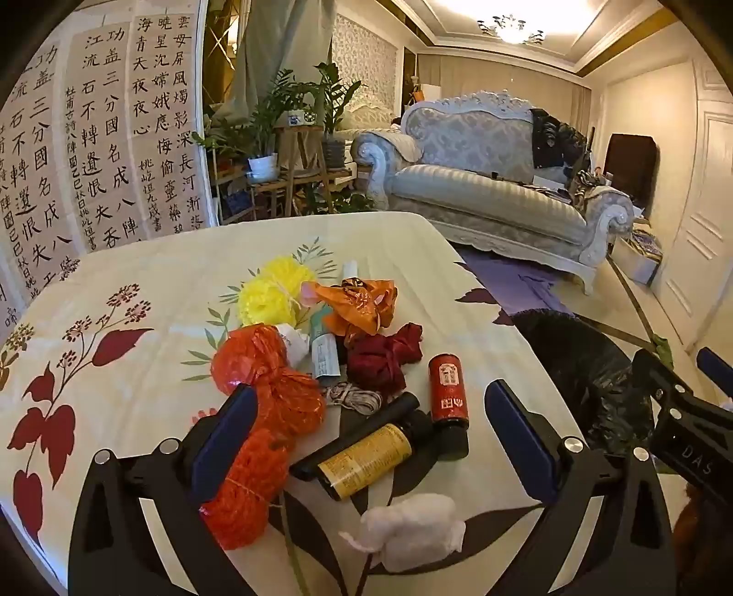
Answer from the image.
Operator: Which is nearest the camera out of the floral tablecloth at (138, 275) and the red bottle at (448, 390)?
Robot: the red bottle
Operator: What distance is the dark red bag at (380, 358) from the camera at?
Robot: roughly 7.0in
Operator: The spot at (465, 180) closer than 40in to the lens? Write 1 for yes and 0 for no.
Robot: 0
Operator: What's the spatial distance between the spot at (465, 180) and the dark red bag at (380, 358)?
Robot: roughly 63.7in
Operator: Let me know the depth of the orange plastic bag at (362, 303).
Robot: roughly 7.6in
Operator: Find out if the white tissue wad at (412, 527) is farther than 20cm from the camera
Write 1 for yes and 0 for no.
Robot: 0
